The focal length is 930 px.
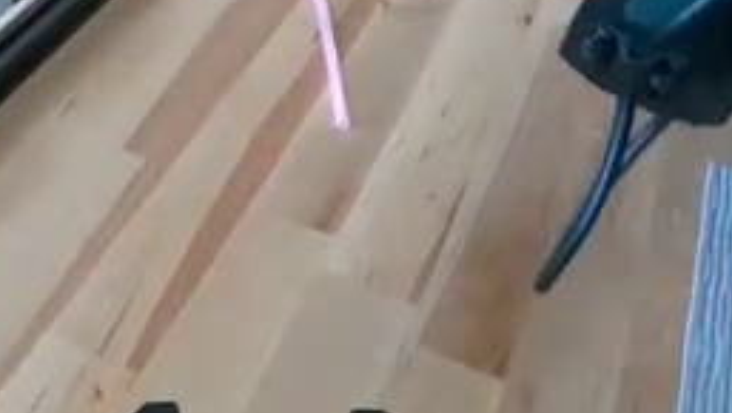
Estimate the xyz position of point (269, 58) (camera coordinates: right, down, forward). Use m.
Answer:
(-0.056, -0.083, 0.530)

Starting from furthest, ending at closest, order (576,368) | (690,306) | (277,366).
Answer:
(690,306), (576,368), (277,366)

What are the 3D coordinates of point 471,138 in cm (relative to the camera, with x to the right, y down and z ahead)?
(5.3, -3.5, 51.2)

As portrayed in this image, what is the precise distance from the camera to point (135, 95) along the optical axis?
19.00 inches

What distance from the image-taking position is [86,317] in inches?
14.60

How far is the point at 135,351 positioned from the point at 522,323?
171 mm

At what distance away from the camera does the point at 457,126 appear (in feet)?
1.700

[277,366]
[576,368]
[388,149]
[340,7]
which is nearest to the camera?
[277,366]

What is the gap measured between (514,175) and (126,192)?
0.198 metres

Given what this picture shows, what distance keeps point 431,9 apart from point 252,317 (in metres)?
0.281

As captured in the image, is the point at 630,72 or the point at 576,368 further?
the point at 576,368

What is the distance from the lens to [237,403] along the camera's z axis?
35.7 cm

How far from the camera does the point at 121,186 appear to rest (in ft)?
1.412

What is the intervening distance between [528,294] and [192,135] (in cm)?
18.1

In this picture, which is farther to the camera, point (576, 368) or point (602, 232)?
point (602, 232)

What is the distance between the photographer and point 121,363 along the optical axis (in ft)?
1.175

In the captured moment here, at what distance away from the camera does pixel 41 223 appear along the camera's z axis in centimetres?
40.3

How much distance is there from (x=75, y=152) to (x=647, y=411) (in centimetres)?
28.3

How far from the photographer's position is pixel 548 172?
0.504 metres

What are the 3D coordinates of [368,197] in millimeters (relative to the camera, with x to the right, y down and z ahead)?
(0, -4, 461)

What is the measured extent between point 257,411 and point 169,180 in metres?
0.136

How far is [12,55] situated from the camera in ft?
1.512

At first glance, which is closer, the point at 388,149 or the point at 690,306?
the point at 690,306
